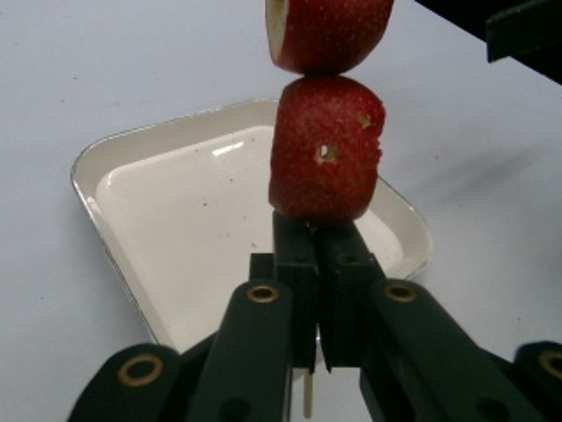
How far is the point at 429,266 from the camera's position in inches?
8.42

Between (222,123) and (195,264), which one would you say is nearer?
(195,264)

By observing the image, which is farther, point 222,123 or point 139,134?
point 222,123

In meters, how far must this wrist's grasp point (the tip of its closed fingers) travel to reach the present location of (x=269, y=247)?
0.09

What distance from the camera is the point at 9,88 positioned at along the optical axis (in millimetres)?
242

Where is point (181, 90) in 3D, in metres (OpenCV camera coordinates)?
(-0.073, -0.088, 0.277)

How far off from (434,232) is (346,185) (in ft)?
0.57

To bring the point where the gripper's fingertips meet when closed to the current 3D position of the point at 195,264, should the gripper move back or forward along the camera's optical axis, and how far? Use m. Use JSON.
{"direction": "forward", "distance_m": 0.068}

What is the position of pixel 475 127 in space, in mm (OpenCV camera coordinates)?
(162, -70, 323)

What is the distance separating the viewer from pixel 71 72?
0.27 metres

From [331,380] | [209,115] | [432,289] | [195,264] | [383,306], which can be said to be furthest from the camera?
[209,115]

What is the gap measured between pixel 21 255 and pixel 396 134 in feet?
0.83

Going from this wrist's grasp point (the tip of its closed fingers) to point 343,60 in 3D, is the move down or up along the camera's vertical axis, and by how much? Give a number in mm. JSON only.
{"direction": "up", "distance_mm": 40}

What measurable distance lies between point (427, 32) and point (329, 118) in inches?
17.44

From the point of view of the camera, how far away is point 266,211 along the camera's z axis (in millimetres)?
212

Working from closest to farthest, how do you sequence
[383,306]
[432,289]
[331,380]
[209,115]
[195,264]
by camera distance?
[383,306] < [331,380] < [195,264] < [432,289] < [209,115]

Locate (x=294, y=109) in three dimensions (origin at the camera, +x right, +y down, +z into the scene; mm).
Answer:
(3, -20, 77)

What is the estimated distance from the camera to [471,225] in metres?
0.24

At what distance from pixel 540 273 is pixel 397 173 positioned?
102 mm

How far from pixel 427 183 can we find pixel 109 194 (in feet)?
0.66

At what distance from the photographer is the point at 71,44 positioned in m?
0.29

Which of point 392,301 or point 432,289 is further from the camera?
point 432,289

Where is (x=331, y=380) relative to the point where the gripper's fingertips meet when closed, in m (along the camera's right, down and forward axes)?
(0.016, 0.064, 0.047)

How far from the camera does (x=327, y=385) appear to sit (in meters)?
0.16

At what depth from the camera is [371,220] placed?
0.733 feet

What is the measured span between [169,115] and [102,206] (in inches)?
3.52

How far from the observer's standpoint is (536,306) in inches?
8.23
